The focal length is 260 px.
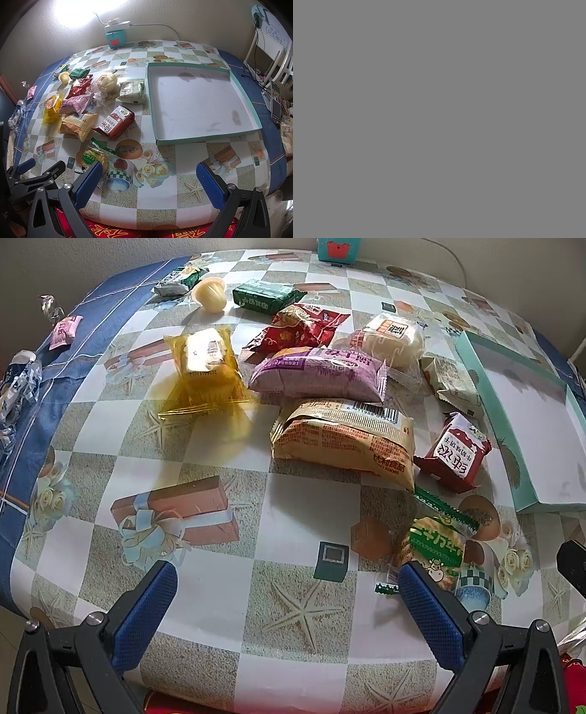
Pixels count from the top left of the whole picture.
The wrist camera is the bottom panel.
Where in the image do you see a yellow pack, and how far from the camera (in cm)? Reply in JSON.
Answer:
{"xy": [203, 370], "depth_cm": 17.1}

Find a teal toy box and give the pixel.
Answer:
(337, 239)

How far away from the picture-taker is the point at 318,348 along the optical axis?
0.19 metres

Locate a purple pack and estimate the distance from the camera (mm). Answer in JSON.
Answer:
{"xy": [317, 372], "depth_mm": 172}

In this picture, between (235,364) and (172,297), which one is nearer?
(235,364)

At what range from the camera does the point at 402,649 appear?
0.13 meters

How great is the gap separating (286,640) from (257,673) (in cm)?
2.9

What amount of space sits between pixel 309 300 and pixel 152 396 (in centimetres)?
23.1

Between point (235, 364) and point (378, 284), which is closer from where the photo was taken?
point (235, 364)

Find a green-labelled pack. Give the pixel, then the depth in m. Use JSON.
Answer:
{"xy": [436, 548], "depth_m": 0.142}

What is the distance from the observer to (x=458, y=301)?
34.7 cm

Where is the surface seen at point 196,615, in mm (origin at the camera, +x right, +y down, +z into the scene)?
(-61, 87, 139)

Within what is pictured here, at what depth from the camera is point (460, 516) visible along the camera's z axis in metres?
0.16

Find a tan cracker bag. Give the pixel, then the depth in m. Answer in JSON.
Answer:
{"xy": [347, 442], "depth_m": 0.156}

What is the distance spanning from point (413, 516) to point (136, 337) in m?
0.36

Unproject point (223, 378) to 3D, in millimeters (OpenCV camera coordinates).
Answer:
(-51, -73, 180)

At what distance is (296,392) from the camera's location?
18.7 centimetres

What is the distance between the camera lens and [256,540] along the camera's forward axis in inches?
6.40

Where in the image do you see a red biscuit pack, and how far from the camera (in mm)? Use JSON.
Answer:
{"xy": [455, 450], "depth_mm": 171}

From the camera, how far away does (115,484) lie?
0.575ft

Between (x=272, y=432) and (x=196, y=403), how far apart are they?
62mm

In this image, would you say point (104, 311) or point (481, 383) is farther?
point (104, 311)

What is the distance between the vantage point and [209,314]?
0.890 ft
